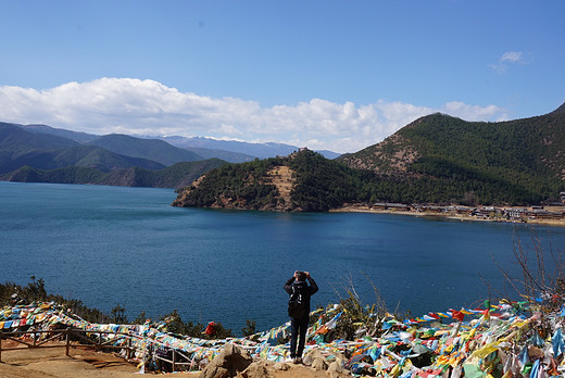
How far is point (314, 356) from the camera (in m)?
7.02
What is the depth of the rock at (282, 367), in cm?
643.8
